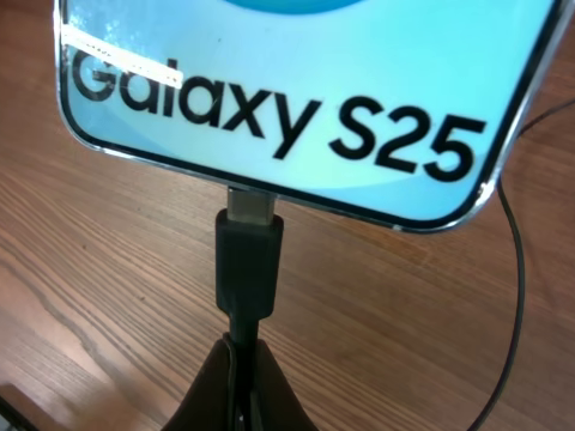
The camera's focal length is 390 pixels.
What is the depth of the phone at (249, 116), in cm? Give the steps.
Actual size ~ 7.2 cm
Edge pixels: (62, 116), (524, 116)
Size in pixels = 524 - 62 = 462 px
Distance from the camera = focal length * actual size / size in pixels = 390 * 7.2 / 462 = 6.1 cm
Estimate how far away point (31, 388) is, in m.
0.448
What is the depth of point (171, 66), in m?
0.060
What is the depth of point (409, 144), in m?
0.055
